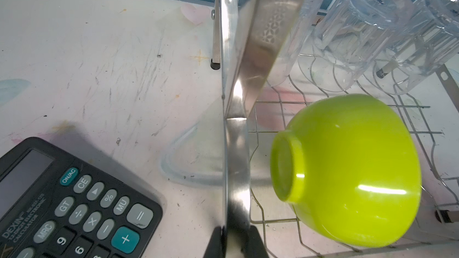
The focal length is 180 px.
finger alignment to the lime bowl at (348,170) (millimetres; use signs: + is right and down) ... [58, -29]
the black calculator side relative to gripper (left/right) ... left
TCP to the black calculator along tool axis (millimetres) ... 59
